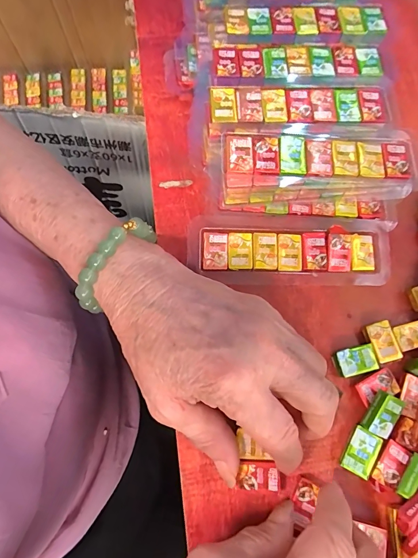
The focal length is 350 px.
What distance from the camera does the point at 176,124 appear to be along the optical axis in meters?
0.27

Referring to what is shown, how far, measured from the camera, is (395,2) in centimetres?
33.7

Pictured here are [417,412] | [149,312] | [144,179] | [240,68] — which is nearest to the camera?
[149,312]

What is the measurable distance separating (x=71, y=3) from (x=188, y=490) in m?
0.70

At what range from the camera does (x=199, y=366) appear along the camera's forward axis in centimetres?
16.6

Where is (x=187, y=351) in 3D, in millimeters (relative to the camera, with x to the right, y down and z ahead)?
(-11, 35, 168)

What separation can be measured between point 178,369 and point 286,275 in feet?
0.34

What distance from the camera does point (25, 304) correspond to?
0.22m

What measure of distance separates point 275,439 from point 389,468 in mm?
86

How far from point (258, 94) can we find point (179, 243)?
0.11 m

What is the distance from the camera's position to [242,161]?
215 millimetres

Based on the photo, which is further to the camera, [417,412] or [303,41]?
[303,41]

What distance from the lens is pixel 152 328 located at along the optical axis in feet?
0.58

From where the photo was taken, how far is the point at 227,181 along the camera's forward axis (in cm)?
22.2

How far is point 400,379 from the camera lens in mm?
219

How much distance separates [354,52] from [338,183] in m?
0.10

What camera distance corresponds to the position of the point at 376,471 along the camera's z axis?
201 mm

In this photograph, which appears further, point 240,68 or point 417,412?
point 240,68

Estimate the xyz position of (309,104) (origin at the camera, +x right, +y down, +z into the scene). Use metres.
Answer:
(0.068, -0.117, 0.232)

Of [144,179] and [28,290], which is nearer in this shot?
[28,290]

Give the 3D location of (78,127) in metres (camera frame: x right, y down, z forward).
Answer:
(-0.135, -0.157, 0.358)

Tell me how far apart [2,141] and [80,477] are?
263mm

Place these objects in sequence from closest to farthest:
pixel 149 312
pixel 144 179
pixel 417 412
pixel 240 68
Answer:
pixel 149 312
pixel 417 412
pixel 240 68
pixel 144 179
